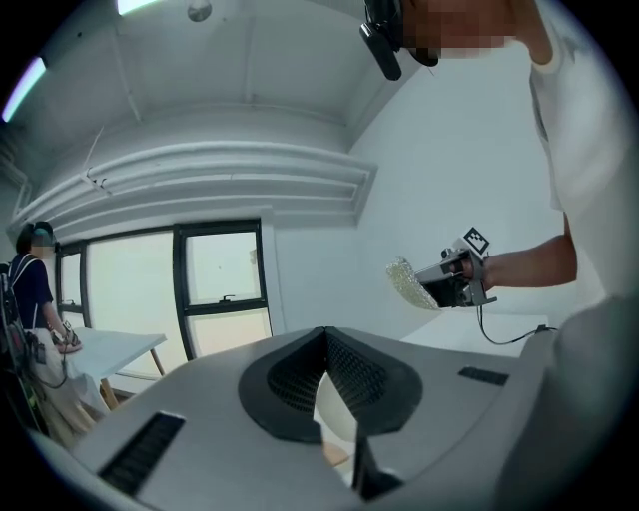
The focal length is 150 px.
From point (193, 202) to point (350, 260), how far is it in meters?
1.681

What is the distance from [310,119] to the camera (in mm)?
1584

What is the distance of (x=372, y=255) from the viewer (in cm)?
149.0

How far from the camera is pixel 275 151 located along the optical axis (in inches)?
36.80

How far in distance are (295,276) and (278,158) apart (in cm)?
104.0

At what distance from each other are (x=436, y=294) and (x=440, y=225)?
858 millimetres

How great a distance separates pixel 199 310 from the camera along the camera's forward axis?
121.4 centimetres

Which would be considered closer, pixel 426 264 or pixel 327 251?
pixel 426 264

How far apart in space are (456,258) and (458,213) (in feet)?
2.589

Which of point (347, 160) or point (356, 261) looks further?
point (356, 261)

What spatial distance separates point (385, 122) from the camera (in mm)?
1077

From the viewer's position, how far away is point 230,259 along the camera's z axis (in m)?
1.431

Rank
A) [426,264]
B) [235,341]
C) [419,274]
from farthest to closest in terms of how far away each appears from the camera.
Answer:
[235,341] → [426,264] → [419,274]

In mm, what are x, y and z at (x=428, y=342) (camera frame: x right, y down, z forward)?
(492, 416, 551)

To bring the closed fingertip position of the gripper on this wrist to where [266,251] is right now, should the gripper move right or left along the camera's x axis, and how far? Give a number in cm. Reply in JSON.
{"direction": "left", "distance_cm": 50.6}

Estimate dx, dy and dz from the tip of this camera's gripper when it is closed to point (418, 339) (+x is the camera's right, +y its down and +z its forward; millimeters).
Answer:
(467, 375, 499)

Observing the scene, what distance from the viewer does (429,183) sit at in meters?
0.857

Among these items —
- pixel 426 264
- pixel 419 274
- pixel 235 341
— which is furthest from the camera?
pixel 235 341

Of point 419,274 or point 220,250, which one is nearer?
point 419,274

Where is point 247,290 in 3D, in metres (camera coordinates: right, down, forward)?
(-0.783, 0.396, 1.456)

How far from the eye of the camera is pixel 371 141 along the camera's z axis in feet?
4.228

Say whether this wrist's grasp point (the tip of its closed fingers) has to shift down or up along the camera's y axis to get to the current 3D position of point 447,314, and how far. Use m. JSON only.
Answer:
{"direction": "down", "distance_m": 0.324}

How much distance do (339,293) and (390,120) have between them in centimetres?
172.8

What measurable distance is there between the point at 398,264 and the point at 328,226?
1353mm

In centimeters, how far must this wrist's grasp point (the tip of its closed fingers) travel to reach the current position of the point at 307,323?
136.3

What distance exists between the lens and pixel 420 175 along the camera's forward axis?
2.984ft

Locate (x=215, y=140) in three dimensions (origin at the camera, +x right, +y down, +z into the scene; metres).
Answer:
(-1.078, -1.140, 1.116)
